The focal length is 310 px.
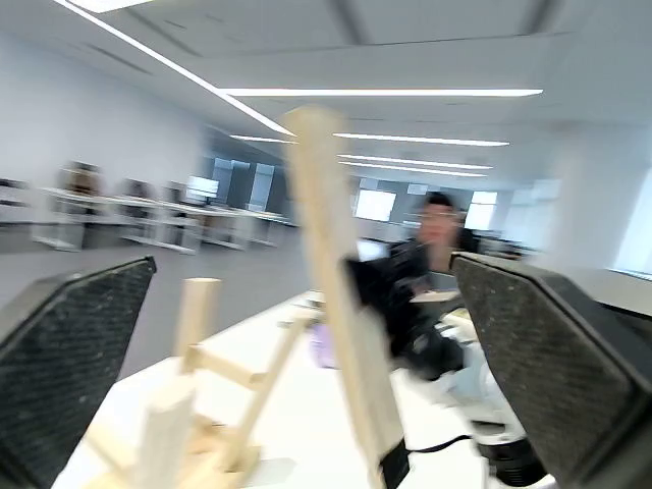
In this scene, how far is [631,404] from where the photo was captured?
4.6 centimetres

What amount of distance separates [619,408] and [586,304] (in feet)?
0.062

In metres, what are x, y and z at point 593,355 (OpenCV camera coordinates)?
(0.045, 0.016, 0.051)

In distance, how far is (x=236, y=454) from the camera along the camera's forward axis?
42.4 cm

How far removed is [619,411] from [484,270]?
37 millimetres

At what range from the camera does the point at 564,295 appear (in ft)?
0.197

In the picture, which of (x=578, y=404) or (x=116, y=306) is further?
(x=116, y=306)

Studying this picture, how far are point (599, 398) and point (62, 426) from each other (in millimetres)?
96

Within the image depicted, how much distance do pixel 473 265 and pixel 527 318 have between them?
2.1 cm

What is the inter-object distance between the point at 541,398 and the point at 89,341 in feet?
0.312

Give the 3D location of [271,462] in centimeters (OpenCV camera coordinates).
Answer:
(-7.8, 29.8, 45.1)

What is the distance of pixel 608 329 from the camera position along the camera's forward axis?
5.3 cm

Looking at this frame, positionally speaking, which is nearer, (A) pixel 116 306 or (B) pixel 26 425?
(B) pixel 26 425

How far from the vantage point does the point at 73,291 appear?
0.202 feet

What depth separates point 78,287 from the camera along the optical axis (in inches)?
2.47

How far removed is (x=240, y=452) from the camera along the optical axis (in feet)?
1.414

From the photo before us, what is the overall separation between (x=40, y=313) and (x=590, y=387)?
0.096 m

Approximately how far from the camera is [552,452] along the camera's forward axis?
6.2 centimetres

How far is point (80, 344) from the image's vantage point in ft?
0.207

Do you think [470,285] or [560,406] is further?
[470,285]

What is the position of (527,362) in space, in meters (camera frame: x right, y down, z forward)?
(0.043, 0.022, 0.065)
